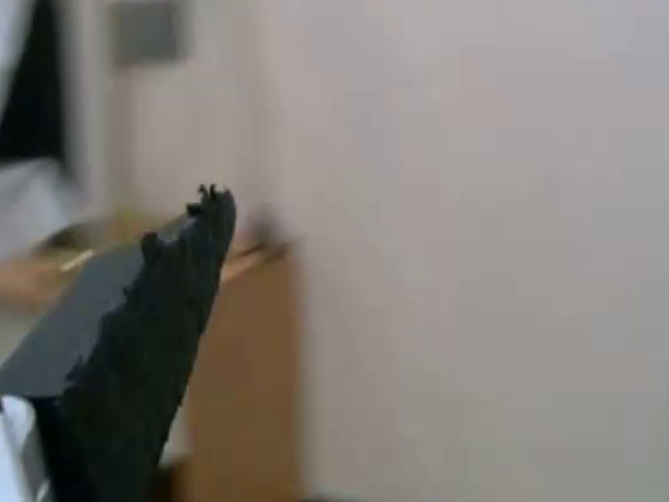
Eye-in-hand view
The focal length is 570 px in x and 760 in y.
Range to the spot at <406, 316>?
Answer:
1004 mm
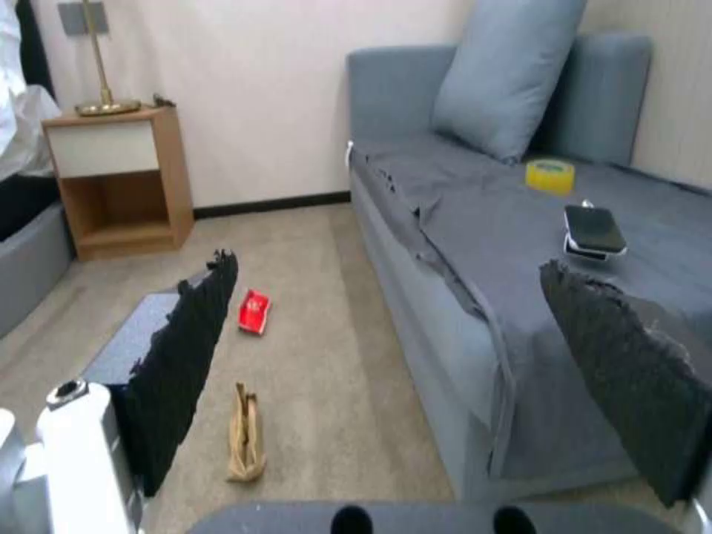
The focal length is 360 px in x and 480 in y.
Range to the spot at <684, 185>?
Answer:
904 mm
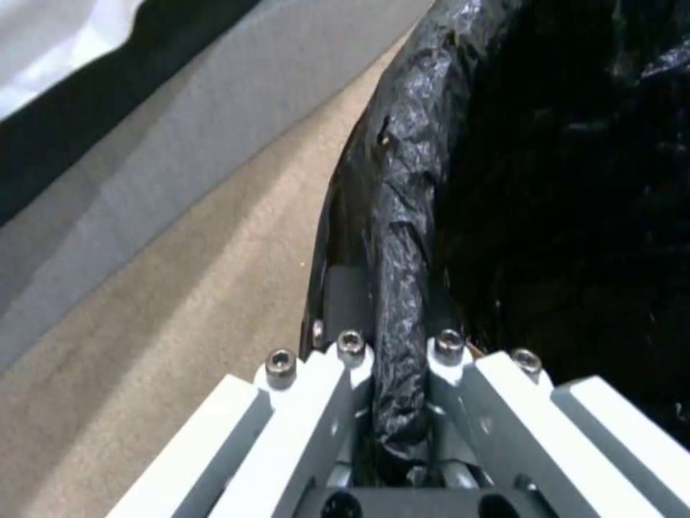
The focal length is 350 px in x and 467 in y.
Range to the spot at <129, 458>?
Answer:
399 mm
